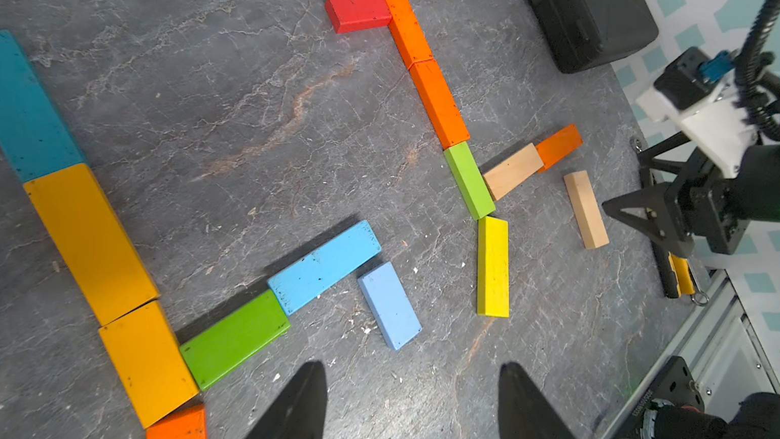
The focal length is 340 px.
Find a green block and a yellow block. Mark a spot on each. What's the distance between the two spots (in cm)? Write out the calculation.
Green block: pixel (258, 322), depth ≈ 23.0 cm
Yellow block: pixel (68, 197), depth ≈ 20.2 cm
Gap across the image ≈ 12.8 cm
Depth gap = 23.0 - 20.2 = 2.8 cm
Total distance = sqrt(gap across the image^2 + depth gap^2) = sqrt(12.8^2 + 2.8^2) = 13.1 cm
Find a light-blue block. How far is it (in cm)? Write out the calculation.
Location: (298, 284)
Edges: (277, 298), (375, 236)
Span in pixels = sqrt((375 - 277)^2 + (298 - 236)^2) = 116 px
True span ≈ 8.4 cm
Distance from the camera = focal length * true span / span in pixels = 340 * 8.4 / 116 = 24.6 cm
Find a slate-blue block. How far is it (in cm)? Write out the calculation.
Location: (390, 305)
Edges: (373, 270), (407, 341)
Span in pixels = sqrt((407 - 373)^2 + (341 - 270)^2) = 79 px
True span ≈ 6.0 cm
Distance from the camera = focal length * true span / span in pixels = 340 * 6.0 / 79 = 25.8 cm
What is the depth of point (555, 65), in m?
0.48
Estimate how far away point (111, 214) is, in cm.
20.9
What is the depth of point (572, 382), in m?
0.36
